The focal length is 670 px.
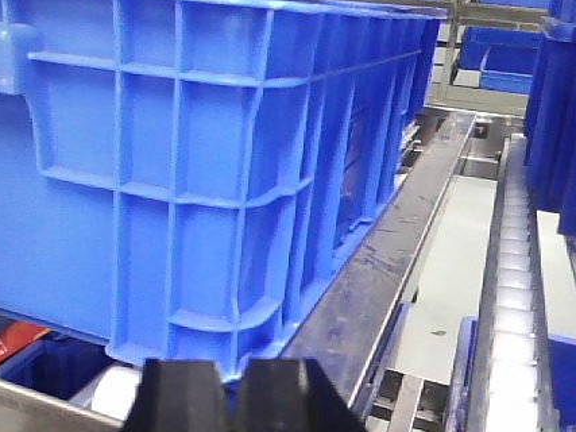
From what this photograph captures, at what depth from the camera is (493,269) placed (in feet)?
1.72

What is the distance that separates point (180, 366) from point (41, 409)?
0.15 metres

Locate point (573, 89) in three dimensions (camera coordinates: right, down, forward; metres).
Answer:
(0.252, -0.112, 0.612)

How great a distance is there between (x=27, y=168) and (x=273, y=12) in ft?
0.45

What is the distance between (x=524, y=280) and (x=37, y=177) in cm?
35.9

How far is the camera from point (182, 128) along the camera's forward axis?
0.850ft

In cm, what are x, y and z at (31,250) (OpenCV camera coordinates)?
(-12.4, 1.7, 30.9)

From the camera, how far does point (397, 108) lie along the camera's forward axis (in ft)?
1.82

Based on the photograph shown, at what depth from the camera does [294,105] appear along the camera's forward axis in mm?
289

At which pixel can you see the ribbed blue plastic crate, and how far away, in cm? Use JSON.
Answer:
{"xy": [111, 127], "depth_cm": 27.2}

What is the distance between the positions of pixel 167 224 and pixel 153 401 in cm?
18.3

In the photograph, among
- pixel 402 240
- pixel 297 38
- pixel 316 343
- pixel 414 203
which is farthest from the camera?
pixel 414 203

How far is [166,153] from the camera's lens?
26.8cm

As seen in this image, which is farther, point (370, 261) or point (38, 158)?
point (370, 261)

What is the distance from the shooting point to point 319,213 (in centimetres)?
38.0

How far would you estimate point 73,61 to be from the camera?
26.0cm

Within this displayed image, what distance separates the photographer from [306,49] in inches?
10.90

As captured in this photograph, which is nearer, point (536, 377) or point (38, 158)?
point (38, 158)
